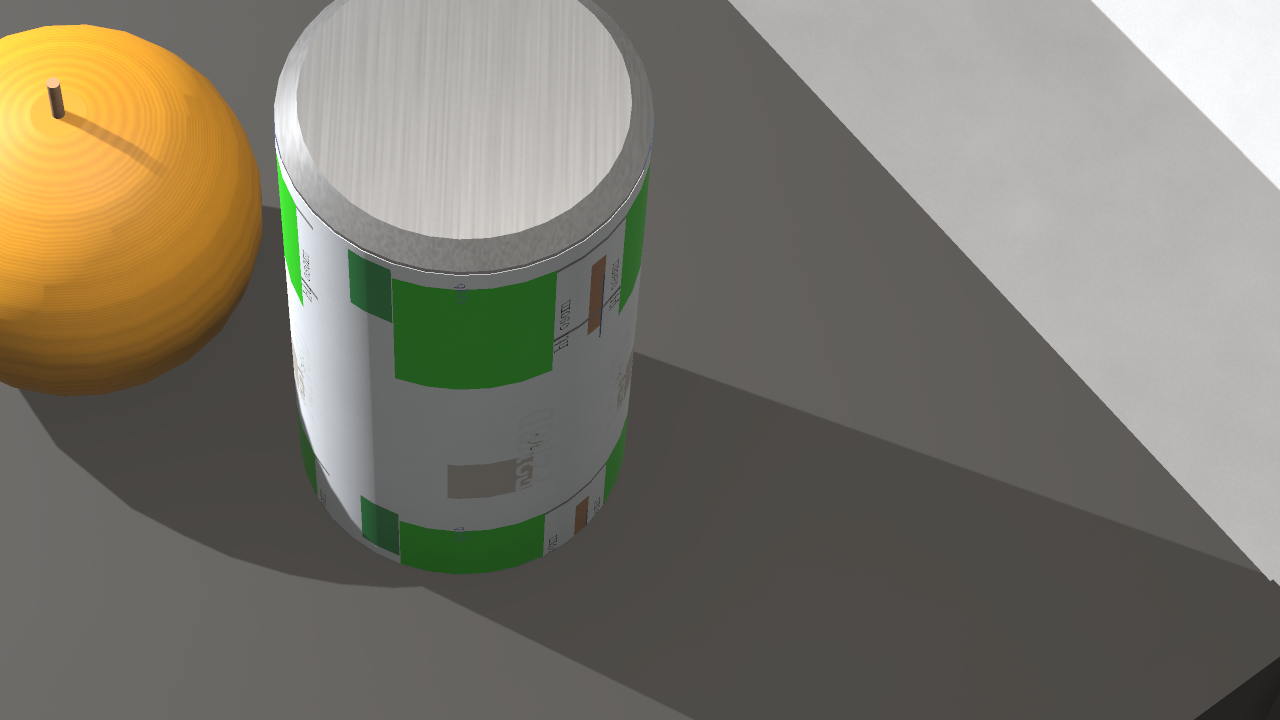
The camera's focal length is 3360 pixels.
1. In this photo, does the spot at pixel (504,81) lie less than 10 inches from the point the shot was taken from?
nope
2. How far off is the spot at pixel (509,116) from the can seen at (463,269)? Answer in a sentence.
Measured in 3D, the distance from the can seen at (463,269) to the spot at pixel (509,116) is 1.2 inches.
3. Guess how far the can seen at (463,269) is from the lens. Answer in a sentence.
From the viewpoint of this photo, the can seen at (463,269) is 22.3 inches away.
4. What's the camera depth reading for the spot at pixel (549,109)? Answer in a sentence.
The camera is separated from the spot at pixel (549,109) by 22.8 inches.
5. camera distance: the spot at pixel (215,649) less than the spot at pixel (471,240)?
nope
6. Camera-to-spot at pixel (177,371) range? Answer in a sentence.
The spot at pixel (177,371) has a depth from the camera of 27.2 inches.
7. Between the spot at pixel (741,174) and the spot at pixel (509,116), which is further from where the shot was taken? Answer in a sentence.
Measured from the camera, the farther of the spot at pixel (509,116) and the spot at pixel (741,174) is the spot at pixel (741,174).
